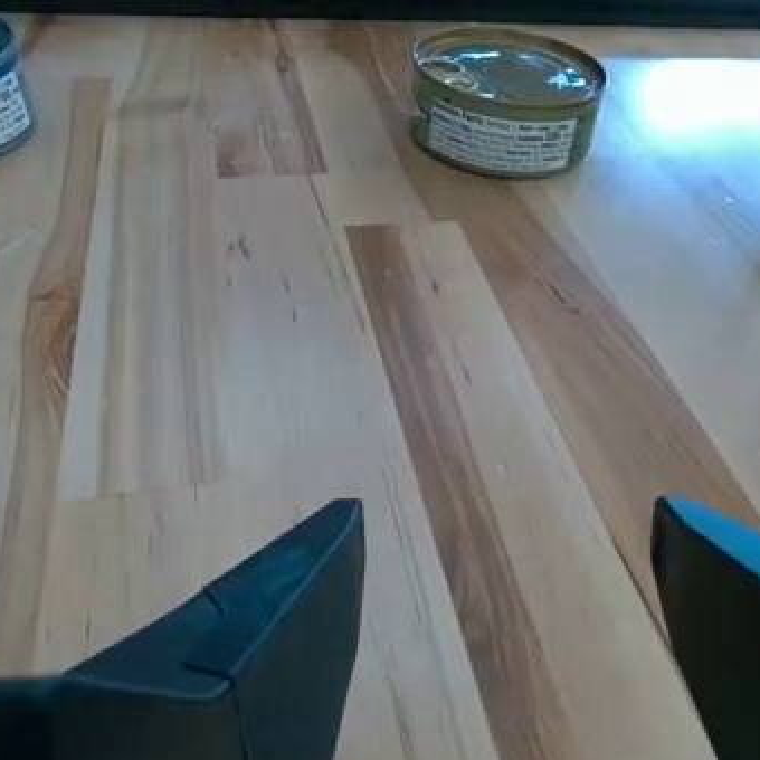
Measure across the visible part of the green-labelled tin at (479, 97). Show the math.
True size ≈ 7.7 cm
Endpoints: (413, 84), (593, 120)
Size in the image = sqrt((593 - 413)^2 + (120 - 84)^2) = 184 px
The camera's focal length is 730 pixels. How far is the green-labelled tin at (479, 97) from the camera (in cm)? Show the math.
Depth = focal length * true size / size in the image = 730 * 7.7 / 184 = 30.5 cm
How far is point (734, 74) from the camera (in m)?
0.428
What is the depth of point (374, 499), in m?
0.182
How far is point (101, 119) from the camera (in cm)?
30.7
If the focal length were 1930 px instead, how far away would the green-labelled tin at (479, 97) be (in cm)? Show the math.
Depth = focal length * true size / size in the image = 1930 * 7.7 / 184 = 80.8 cm
